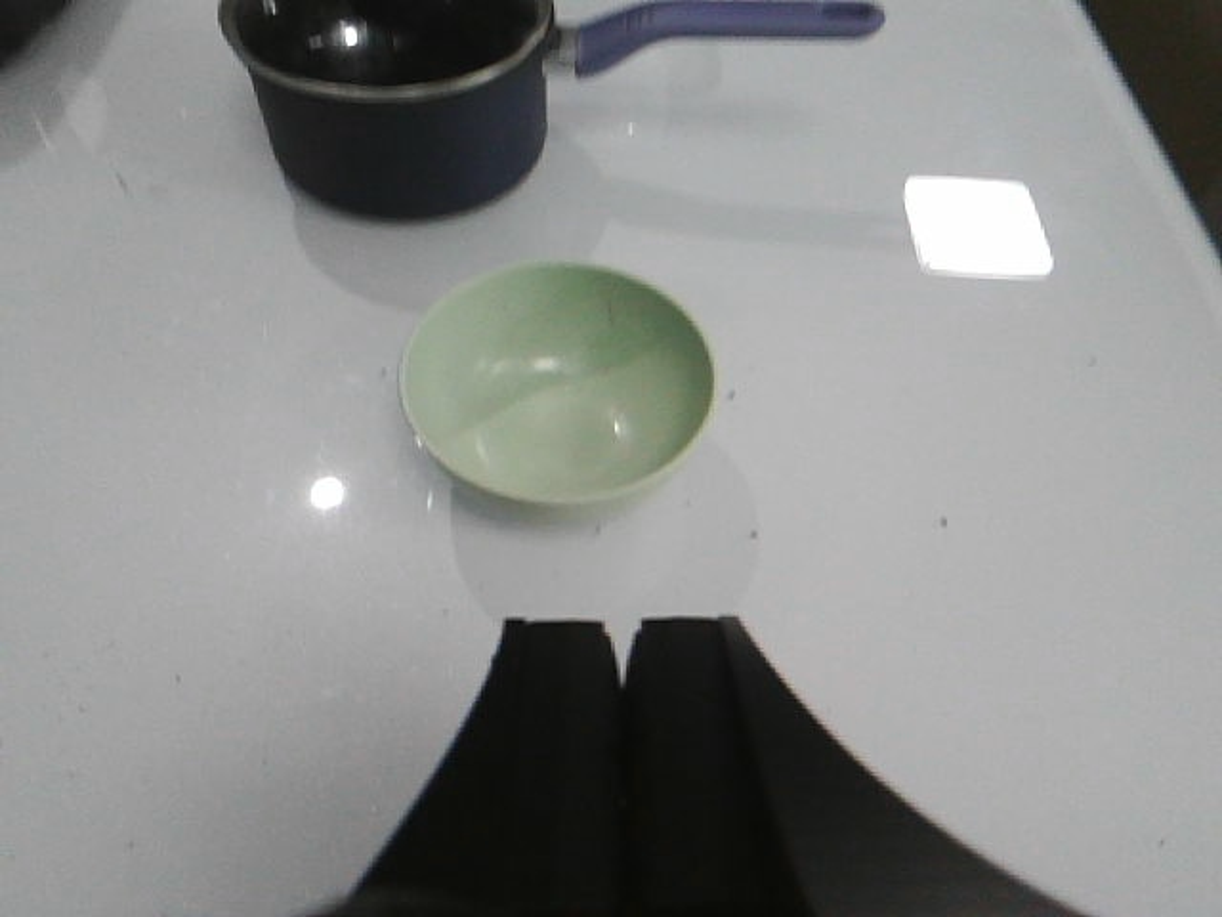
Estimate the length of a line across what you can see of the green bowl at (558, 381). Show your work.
True size ≈ 13.4 cm
Edges: (400, 384), (713, 384)
Size in the image = 713 − 400 = 313 px
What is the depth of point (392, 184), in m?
0.51
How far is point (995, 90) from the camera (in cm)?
64.7
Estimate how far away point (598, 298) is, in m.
0.45
